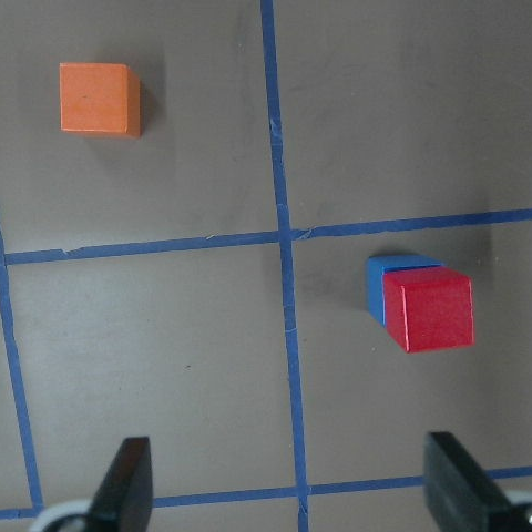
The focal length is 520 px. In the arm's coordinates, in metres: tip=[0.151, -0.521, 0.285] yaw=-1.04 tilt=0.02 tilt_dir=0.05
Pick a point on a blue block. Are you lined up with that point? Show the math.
Blue block: pixel (379, 266)
Where the gripper would land: (258, 301)
Offset right in the image ~ 0.094 m
Offset up in the image ~ 0.032 m
Image right, in the arm's axes = (cos(yaw), sin(yaw)) = (cos(-1.04), sin(-1.04)) = (0.506, -0.862)
Image up, in the arm's axes = (-sin(yaw), cos(yaw)) = (0.862, 0.506)
Move = offset right * image right + offset up * image up = 0.094 * (0.506, -0.862) + 0.032 * (0.862, 0.506) = (0.075, -0.065) m
Goal = tip + move = (0.151, -0.521) + (0.075, -0.065) = (0.226, -0.586) m
Length of the move = sqrt(0.075**2 + (-0.065)**2) = 0.099 m
Lined up (within 0.02 m)? 0.099 >= 0.02, so no
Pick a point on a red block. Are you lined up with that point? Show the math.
Red block: pixel (428, 299)
Where the gripper would land: (258, 301)
Offset right in the image ~ 0.113 m
Offset up in the image ~ 0.014 m
Image right, in the arm's axes = (cos(yaw), sin(yaw)) = (cos(-1.04), sin(-1.04)) = (0.506, -0.862)
Image up, in the arm's axes = (-sin(yaw), cos(yaw)) = (0.862, 0.506)
Move = offset right * image right + offset up * image up = 0.113 * (0.506, -0.862) + 0.014 * (0.862, 0.506) = (0.069, -0.090) m
Goal = tip + move = (0.151, -0.521) + (0.069, -0.090) = (0.220, -0.611) m
Length of the move = sqrt(0.069**2 + (-0.090)**2) = 0.113 m
Lined up (within 0.02 m)? 0.113 >= 0.02, so no
